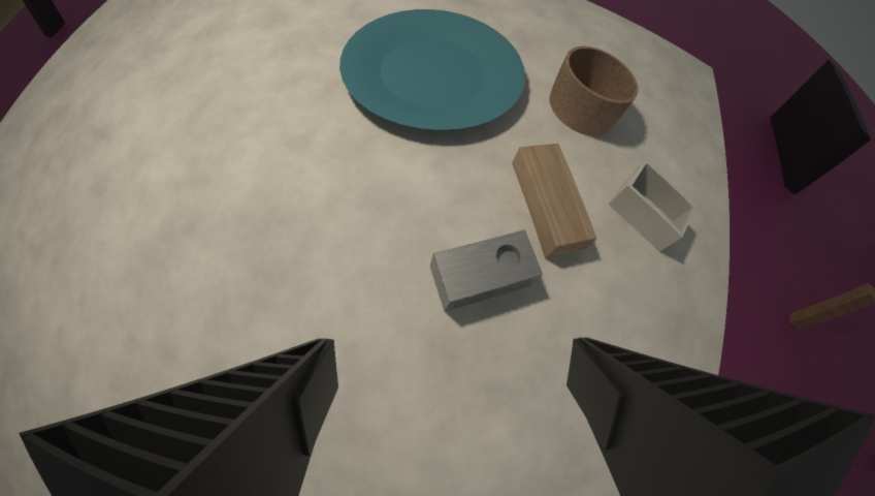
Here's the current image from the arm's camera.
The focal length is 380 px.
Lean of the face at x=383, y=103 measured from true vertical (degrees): 66
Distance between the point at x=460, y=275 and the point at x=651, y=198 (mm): 238
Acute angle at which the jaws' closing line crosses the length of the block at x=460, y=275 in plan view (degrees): 17
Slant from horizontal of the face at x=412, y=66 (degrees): 0
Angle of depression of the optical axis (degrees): 68
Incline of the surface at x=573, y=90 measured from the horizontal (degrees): 90
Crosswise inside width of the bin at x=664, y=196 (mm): 40
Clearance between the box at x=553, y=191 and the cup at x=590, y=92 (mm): 56
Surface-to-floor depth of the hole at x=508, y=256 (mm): 8
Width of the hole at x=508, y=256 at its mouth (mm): 20
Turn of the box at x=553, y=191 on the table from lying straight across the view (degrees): 77
